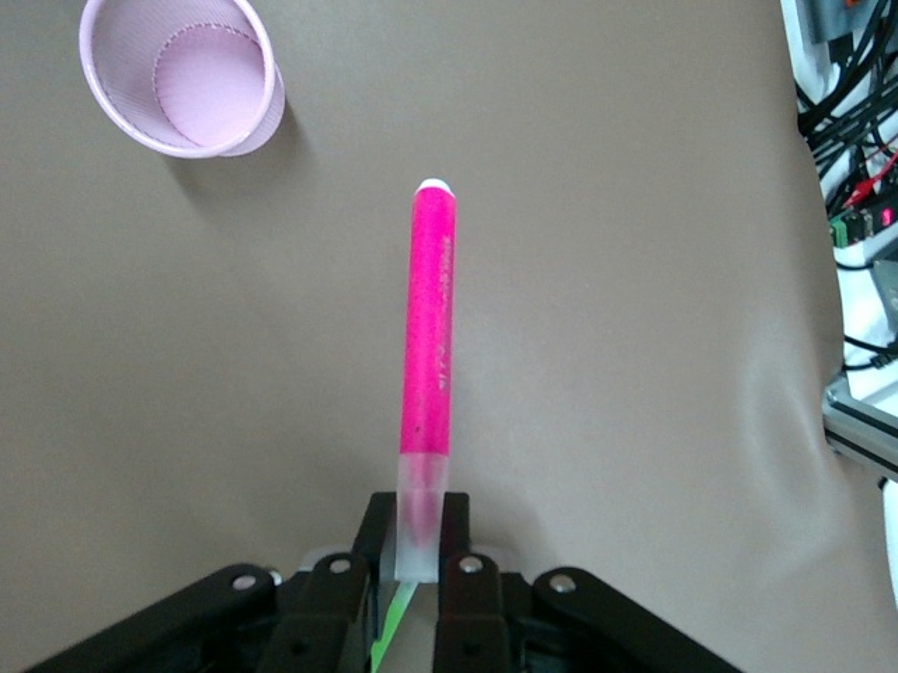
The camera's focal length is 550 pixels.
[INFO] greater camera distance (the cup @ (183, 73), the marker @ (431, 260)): cup
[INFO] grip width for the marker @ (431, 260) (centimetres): 1.3
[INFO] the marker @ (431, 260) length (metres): 0.120
